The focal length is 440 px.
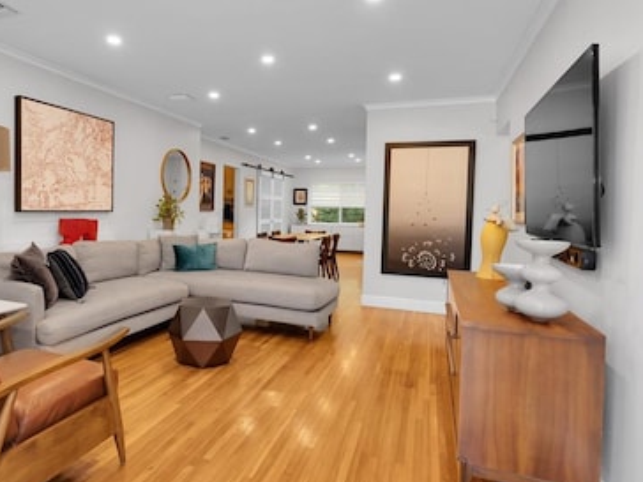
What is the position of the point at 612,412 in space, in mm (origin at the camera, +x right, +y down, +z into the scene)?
(1163, 703, 2136)

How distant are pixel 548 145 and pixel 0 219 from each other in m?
4.17

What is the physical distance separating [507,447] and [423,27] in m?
2.85

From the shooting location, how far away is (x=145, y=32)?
10.7 feet

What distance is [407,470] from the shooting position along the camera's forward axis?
7.75 ft

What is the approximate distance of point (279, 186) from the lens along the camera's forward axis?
12.6 metres

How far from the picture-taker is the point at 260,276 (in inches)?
195

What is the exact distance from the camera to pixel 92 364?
6.54 ft

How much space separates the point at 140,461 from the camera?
2148mm

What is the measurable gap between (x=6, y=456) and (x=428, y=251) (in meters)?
5.14

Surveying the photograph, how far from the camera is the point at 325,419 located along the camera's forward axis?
2834 millimetres

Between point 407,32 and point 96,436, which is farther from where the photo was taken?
point 407,32

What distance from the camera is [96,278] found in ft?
13.4

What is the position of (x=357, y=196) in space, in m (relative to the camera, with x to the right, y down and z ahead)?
(0.88, -1.33, 13.34)

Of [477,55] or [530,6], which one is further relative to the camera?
[477,55]

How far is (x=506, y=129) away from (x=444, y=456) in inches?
151

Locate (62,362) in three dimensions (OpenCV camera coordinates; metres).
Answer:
(-1.05, 0.49, 1.65)

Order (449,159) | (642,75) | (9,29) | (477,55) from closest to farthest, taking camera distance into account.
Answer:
(642,75), (9,29), (477,55), (449,159)

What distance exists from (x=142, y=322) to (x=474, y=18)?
3641mm

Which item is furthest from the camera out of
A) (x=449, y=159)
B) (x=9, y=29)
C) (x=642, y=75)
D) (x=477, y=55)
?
(x=449, y=159)

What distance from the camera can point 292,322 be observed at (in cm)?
444

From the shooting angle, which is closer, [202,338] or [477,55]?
[202,338]

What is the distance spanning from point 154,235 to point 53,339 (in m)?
2.94
